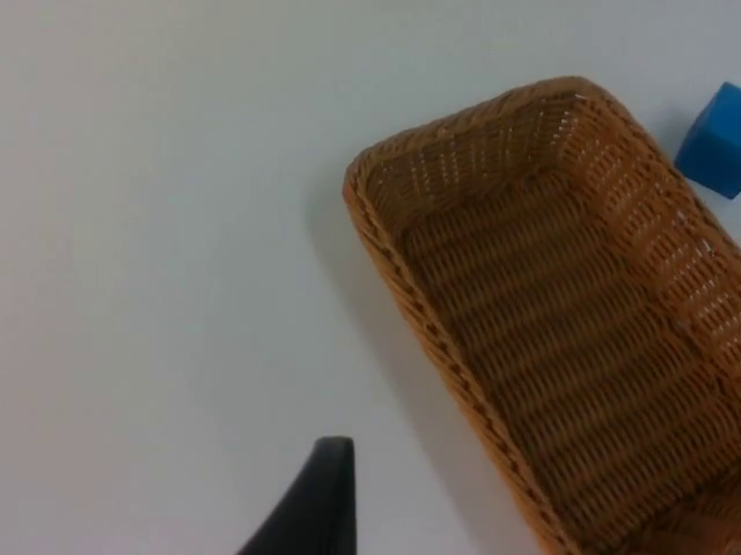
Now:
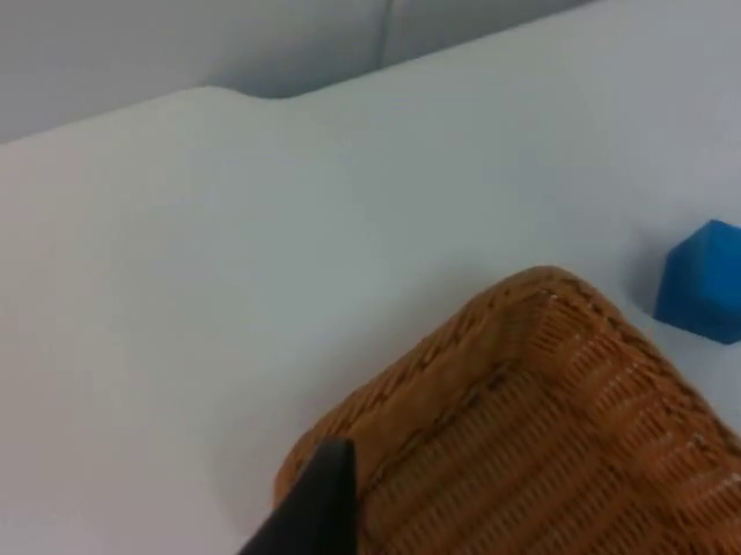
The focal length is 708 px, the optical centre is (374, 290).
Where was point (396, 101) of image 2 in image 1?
out of view
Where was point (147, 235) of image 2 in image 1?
[308, 36]
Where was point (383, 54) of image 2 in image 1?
out of view
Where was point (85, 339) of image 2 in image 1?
[252, 89]
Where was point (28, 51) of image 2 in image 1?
out of view
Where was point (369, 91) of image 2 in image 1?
out of view
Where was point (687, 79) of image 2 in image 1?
out of view
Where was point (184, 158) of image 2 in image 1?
out of view
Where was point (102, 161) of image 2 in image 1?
out of view
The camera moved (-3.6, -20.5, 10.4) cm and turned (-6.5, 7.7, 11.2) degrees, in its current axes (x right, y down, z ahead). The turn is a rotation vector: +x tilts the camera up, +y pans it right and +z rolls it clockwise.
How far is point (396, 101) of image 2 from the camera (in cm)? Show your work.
In image 1: out of view, so can't triangulate
Estimated depth ~ 46.0 cm
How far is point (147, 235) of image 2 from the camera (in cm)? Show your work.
In image 1: (308, 36)
Lens distortion: small
With the camera's turn undone = (308, 36) rotated by (6.5, -7.7, -11.2) degrees = (144, -38)
Shift in y = -38 - 235 = -273 px
Pixels from centre = -38 - 290 = -328 px
Depth = (focal length * move down - pixels from centre * move ahead) / shift = (708 * (-20.5) - (-328) * 10.4) / (-273) = (-14514 - (-3411.2)) / (-273) = -11102.8 / (-273) = 40.7 cm
